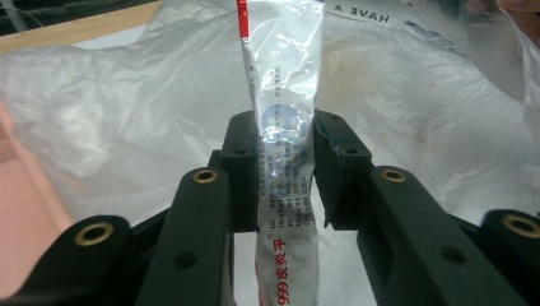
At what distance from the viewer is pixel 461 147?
289 mm

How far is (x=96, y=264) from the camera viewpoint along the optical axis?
0.052 metres

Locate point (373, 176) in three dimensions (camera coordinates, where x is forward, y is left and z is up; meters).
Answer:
(0.076, -0.029, -0.006)

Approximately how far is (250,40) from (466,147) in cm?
29.3

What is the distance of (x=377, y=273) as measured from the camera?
2.86 inches

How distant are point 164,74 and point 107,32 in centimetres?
15.0

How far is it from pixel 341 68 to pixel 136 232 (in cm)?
33.3

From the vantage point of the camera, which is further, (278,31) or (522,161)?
(522,161)

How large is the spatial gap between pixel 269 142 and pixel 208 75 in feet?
0.760

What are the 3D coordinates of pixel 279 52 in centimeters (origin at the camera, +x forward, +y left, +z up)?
(9.3, -0.3, 3.4)

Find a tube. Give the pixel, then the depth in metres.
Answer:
(284, 128), 0.097 metres

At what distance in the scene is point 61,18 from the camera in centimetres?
153.9

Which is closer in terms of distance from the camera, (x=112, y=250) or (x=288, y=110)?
(x=112, y=250)

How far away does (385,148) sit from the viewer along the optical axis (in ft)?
0.925

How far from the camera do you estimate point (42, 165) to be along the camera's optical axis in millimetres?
221

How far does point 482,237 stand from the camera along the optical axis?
65 millimetres

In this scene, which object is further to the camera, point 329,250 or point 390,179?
point 329,250

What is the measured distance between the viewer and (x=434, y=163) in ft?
0.902
